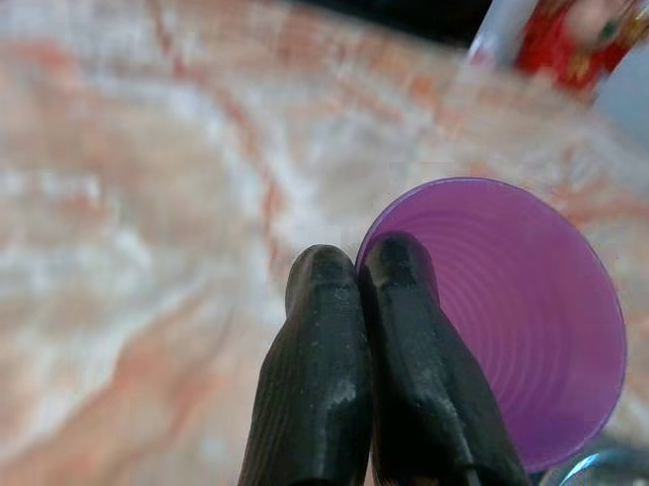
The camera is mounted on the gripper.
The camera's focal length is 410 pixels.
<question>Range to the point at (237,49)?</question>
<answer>That's 49.1 cm.</answer>
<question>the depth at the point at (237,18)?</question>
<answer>56.2 cm.</answer>
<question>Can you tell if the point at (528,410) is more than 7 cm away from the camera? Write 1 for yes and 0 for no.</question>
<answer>1</answer>
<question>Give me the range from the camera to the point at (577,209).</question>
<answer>Looks like 43.7 cm.</answer>
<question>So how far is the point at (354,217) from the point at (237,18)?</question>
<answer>40.1 cm</answer>
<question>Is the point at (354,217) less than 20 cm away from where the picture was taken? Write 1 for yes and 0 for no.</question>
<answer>0</answer>
